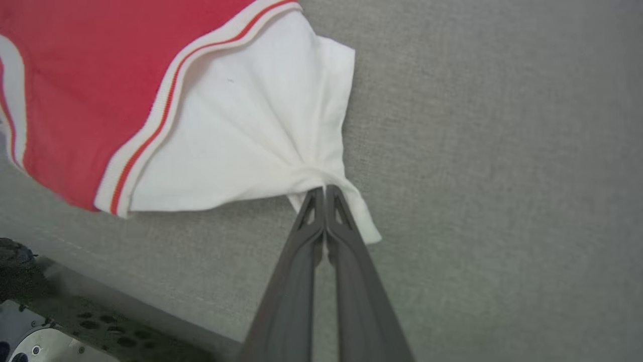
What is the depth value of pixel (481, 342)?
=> 13 centimeters
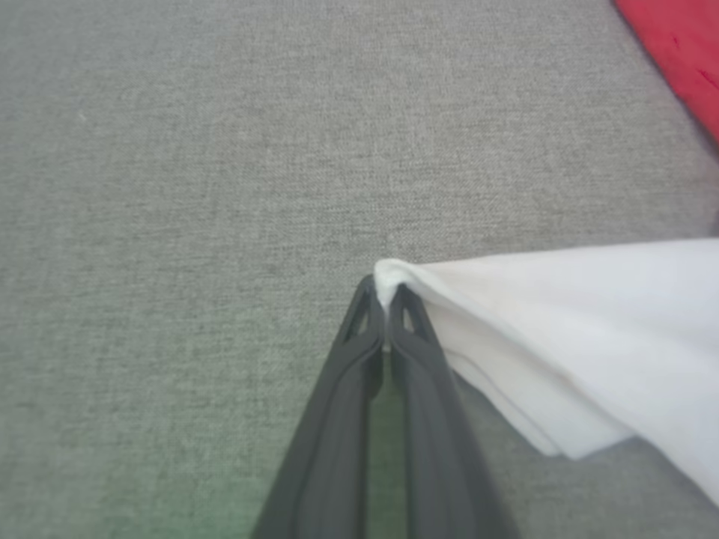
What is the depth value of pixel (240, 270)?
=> 11 centimeters
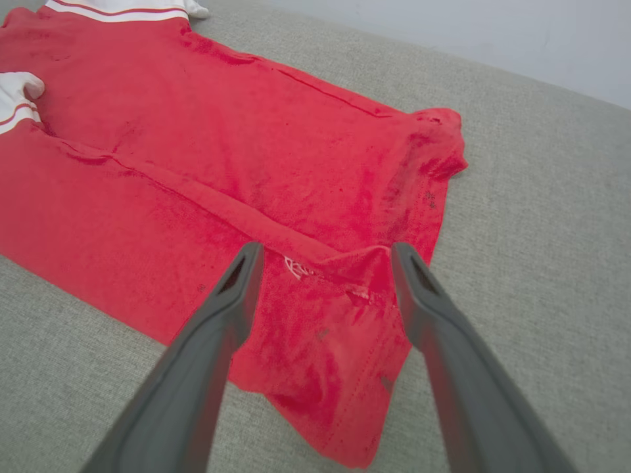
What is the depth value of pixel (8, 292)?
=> 19 centimeters
